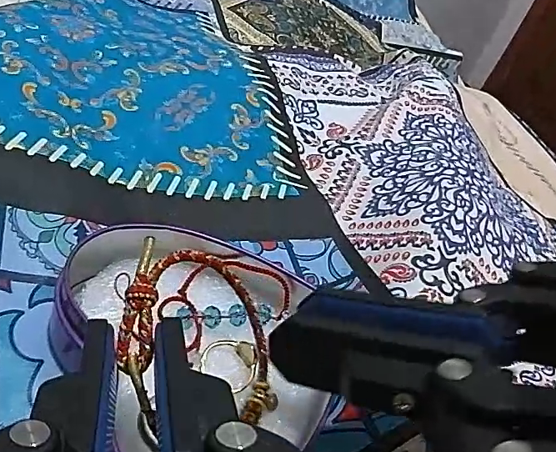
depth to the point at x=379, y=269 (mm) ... 233
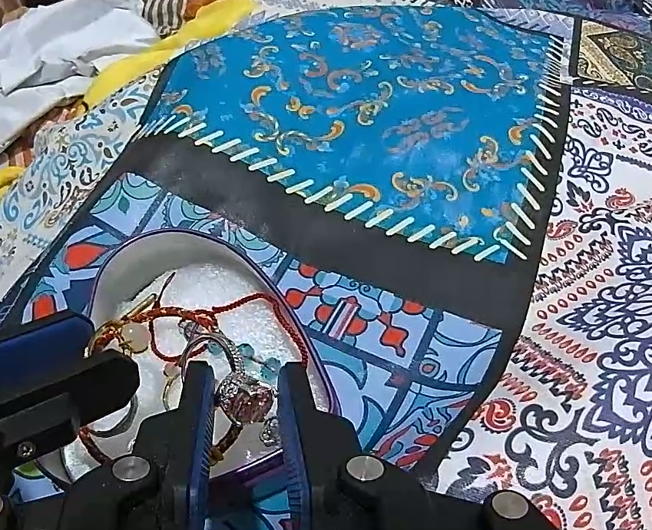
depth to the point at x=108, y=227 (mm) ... 203
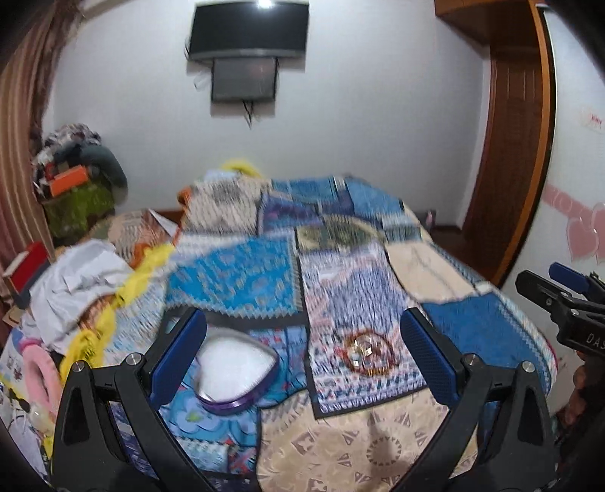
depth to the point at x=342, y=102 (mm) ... 1340
